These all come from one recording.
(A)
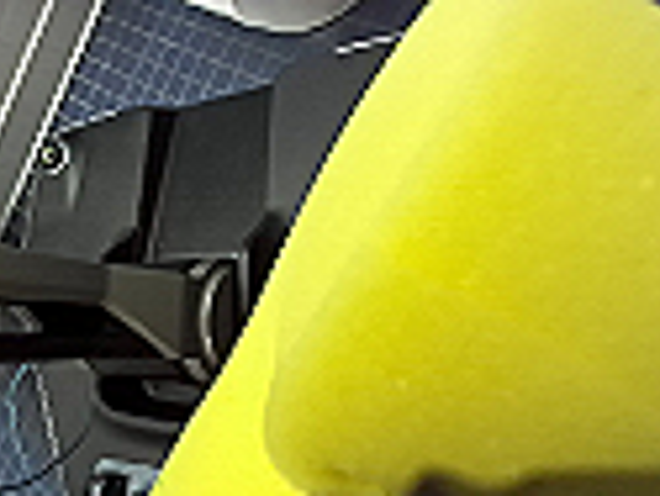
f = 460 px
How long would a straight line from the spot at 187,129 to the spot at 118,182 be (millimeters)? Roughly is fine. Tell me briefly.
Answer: Just about 122 mm.
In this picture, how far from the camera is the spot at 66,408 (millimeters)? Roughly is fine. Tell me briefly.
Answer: Roughly 554 mm from the viewpoint.
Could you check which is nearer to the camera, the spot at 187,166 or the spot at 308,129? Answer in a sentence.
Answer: It's the spot at 308,129.
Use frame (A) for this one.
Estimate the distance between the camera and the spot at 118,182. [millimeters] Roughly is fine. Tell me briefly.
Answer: Around 615 mm.
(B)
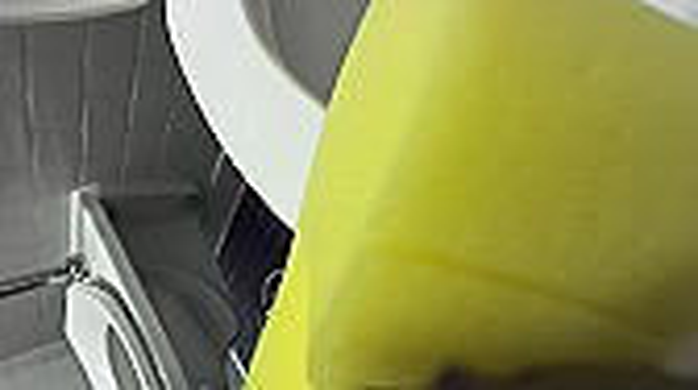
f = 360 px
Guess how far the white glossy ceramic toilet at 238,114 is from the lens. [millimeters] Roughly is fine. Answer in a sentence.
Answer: I'd say 259 mm.
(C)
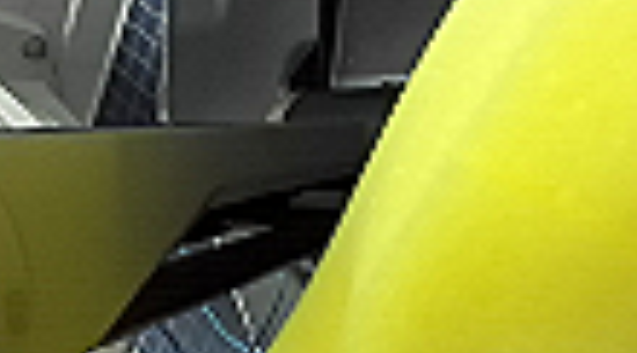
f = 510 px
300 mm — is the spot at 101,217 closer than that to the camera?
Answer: yes
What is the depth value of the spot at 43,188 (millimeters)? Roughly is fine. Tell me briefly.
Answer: Roughly 146 mm from the viewpoint.
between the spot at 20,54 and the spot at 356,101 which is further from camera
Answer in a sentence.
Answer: The spot at 20,54 is further.
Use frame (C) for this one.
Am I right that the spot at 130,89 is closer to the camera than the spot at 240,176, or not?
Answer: no
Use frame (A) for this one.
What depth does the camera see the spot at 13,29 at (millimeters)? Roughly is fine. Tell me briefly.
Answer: Somewhere near 964 mm.
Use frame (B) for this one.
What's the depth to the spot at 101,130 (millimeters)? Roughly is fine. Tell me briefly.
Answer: 715 mm from the camera.
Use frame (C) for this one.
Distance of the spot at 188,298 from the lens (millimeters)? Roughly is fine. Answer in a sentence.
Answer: Its depth is about 208 mm.
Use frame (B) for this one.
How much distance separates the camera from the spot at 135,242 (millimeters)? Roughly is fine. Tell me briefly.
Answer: Approximately 902 mm.
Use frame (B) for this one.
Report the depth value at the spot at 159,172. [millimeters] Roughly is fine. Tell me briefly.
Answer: Looks like 885 mm.
